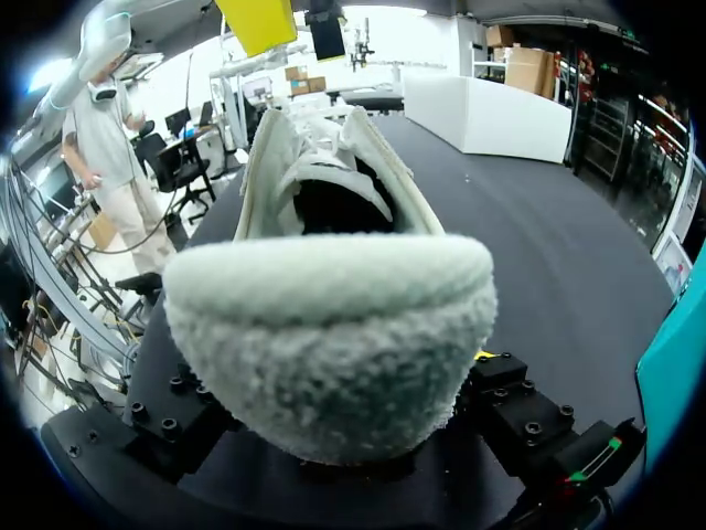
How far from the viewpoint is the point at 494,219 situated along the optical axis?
0.205 meters

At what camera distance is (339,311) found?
0.038m

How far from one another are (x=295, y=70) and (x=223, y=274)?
4378mm

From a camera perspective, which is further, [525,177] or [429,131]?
[429,131]

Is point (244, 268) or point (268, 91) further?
point (268, 91)

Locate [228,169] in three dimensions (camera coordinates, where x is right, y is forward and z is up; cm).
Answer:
(-101.8, 161.2, 73.6)

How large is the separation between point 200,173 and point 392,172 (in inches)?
86.08

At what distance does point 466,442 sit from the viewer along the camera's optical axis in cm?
8.0

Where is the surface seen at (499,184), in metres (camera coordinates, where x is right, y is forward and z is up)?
(0.198, 0.262, 0.102)

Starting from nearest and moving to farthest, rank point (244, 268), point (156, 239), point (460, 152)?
point (244, 268)
point (460, 152)
point (156, 239)

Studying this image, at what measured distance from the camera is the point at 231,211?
25.8cm

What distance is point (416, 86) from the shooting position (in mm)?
459

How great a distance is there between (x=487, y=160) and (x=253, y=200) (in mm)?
391

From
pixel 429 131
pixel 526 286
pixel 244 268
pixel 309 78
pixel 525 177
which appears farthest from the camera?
pixel 309 78

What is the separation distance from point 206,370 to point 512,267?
0.656 ft

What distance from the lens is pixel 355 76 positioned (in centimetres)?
302.3

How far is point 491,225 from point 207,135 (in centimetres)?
267.5

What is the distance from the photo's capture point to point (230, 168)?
63.55 inches

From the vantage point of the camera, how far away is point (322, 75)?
302.4 cm

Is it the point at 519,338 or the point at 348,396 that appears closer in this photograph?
the point at 348,396

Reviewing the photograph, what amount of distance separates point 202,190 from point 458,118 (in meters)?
2.319

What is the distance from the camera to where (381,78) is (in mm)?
3002

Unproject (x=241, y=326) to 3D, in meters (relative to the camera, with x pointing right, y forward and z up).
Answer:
(-0.020, 0.036, -0.012)
